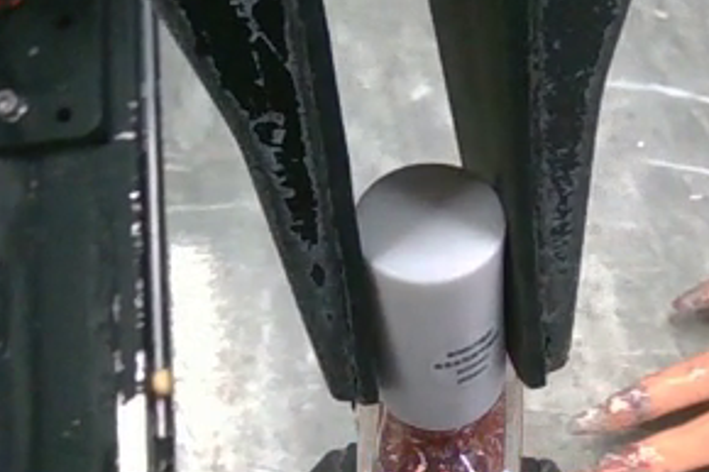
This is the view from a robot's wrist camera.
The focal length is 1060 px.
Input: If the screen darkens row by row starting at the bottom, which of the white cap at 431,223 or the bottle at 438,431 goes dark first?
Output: The bottle
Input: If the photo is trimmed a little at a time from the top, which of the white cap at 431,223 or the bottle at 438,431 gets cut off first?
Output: The white cap
